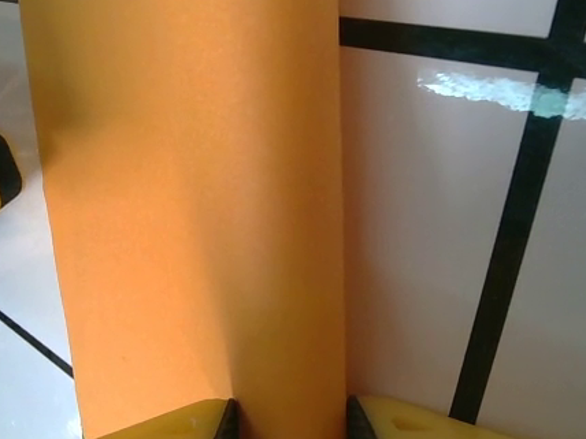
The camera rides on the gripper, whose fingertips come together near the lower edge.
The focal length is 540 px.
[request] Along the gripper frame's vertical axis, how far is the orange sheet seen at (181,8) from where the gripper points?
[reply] 6.6 centimeters up
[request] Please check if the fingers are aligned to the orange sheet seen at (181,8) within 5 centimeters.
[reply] no
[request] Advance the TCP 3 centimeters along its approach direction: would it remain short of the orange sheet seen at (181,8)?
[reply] no
